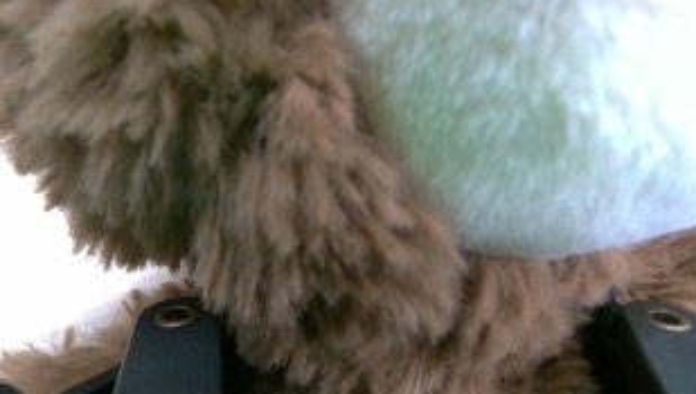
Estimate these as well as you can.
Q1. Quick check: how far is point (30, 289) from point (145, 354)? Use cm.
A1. 13.3 cm

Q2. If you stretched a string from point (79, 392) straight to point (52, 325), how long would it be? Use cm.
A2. 11.8 cm

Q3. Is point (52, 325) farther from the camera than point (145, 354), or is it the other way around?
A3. point (52, 325)

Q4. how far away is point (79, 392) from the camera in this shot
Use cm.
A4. 6.8 cm

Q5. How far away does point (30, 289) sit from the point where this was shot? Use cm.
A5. 17.0 cm

